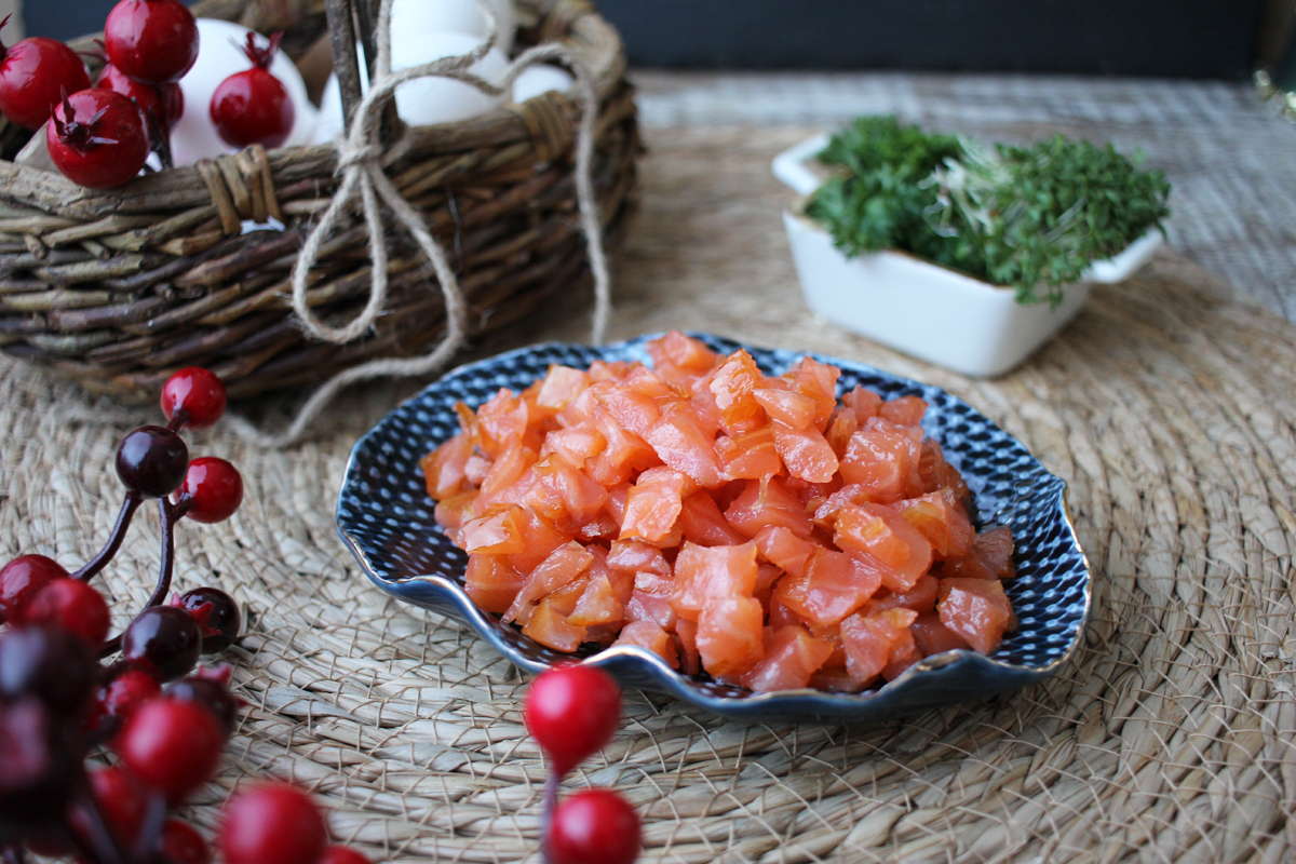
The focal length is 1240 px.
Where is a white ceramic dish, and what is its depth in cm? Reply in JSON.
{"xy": [927, 291], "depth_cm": 38.7}
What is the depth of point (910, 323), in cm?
40.0
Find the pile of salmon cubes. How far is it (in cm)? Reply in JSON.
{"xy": [721, 518], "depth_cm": 28.8}
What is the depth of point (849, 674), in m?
0.266
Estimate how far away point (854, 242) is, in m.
0.390
